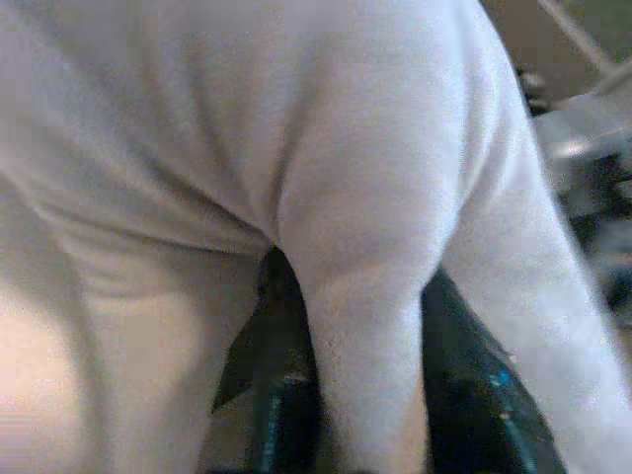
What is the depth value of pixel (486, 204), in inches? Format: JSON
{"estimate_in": 3.6}
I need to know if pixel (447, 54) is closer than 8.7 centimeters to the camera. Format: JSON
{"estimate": true}
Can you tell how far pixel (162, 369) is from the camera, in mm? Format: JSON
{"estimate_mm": 88}
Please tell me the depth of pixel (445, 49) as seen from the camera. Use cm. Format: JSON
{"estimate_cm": 6.8}
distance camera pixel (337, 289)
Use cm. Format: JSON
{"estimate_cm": 6.1}
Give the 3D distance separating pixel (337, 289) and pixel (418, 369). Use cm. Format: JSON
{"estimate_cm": 1.6}
